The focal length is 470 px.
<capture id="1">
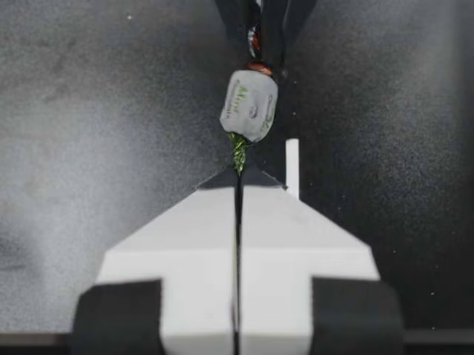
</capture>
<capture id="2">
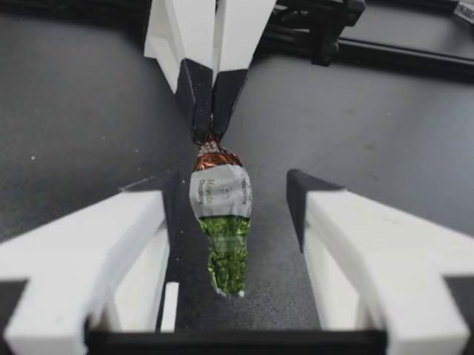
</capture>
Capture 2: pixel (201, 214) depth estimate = 5.6 in
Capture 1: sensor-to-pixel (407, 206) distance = 13.3 in
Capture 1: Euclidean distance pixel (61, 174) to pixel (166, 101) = 3.9 in
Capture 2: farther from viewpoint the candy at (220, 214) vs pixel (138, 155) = pixel (138, 155)
